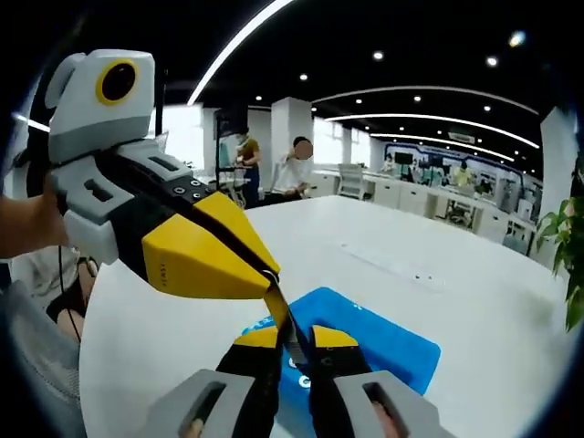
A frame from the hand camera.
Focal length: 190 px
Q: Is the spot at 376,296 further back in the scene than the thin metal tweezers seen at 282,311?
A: Yes.
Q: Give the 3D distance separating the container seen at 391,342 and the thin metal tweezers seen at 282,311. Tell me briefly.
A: They're about 0.5 ft apart.
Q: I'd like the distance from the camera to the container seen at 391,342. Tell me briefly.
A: I'd estimate 0.5 ft.
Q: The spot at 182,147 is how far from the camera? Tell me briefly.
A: Approximately 10.3 ft.
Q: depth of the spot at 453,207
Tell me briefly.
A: It's roughly 10.9 ft from the lens.
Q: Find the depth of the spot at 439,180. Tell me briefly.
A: I'd estimate 12.2 ft.
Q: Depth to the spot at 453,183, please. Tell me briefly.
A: I'd estimate 10.8 ft.
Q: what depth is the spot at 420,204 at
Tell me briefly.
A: Its depth is about 6.8 ft.
